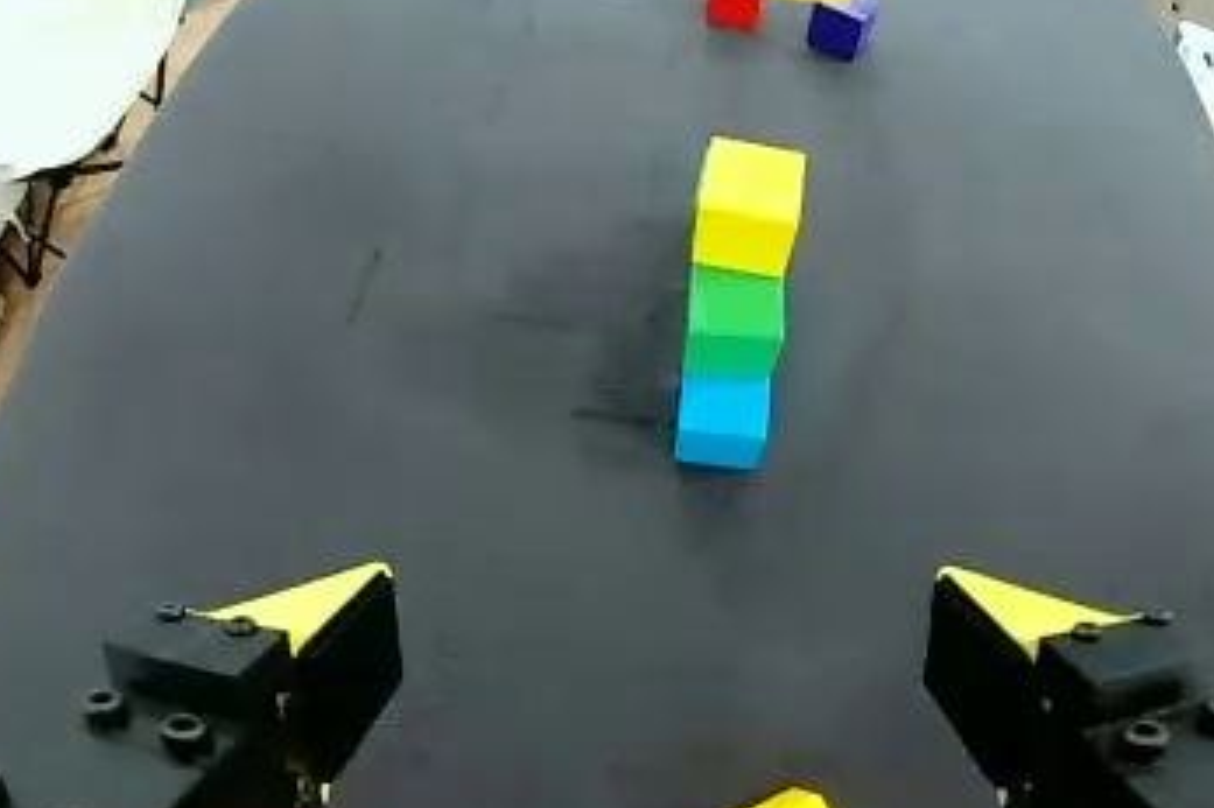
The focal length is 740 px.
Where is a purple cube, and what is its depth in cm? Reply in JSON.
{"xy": [841, 29], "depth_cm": 38.4}
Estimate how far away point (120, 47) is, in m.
0.956
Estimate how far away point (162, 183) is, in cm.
32.7
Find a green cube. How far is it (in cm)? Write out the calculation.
Position in the image: (739, 327)
Edges: (734, 376), (740, 275)
Size in the image = sqrt((740 - 734)^2 + (376 - 275)^2) = 101 px
Physical size: about 3.4 cm
Distance from the camera = focal length * physical size / size in the image = 740 * 3.4 / 101 = 24.9 cm
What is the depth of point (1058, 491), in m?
0.266
